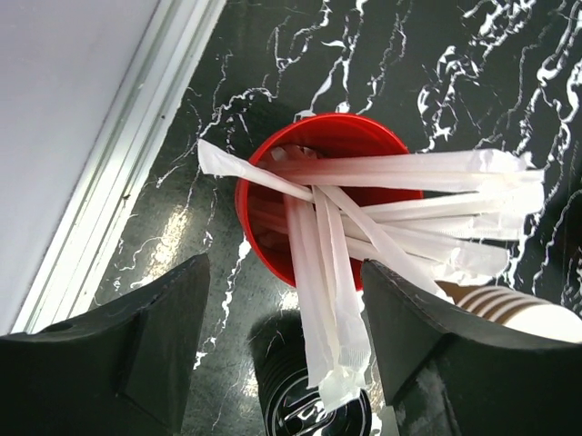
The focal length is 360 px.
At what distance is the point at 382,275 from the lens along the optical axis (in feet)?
0.403

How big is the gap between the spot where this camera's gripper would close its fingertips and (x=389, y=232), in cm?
8.7

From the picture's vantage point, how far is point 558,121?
1.298 ft

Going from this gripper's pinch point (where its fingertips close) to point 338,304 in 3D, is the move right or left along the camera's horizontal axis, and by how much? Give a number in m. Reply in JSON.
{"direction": "right", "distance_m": 0.024}

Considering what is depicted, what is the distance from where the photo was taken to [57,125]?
0.922 feet

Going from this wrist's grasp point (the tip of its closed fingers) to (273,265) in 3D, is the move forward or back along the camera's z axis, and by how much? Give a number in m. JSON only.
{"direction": "forward", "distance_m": 0.057}

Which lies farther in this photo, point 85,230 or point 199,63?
point 85,230

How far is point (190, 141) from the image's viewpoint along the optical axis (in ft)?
1.078

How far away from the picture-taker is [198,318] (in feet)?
0.437

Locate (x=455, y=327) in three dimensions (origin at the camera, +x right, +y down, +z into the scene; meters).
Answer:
(0.036, 0.023, 0.078)

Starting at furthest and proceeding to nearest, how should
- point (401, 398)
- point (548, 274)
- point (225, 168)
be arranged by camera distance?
point (548, 274)
point (225, 168)
point (401, 398)

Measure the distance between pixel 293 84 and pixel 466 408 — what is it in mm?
323

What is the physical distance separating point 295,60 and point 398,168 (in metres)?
0.195

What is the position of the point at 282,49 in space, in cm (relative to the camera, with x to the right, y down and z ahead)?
(-0.9, -16.4, 33.6)

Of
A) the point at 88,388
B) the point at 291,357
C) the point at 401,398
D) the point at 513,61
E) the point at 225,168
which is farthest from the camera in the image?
the point at 513,61

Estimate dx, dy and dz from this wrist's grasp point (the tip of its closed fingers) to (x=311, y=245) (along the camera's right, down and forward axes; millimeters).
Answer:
(13, -5, 65)

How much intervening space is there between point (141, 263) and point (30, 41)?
0.191 meters

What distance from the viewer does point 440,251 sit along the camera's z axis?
0.611 feet

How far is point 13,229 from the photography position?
0.287 m

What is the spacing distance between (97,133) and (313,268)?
0.288 meters

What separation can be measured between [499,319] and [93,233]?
0.361 metres

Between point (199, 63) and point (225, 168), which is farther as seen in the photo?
point (199, 63)

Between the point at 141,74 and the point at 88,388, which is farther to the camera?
the point at 141,74

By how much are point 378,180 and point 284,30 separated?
0.688 ft

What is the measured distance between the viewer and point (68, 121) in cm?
29.3

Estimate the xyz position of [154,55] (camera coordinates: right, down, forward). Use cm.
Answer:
(-14.0, -16.8, 35.7)

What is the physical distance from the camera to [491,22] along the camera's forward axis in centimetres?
37.2
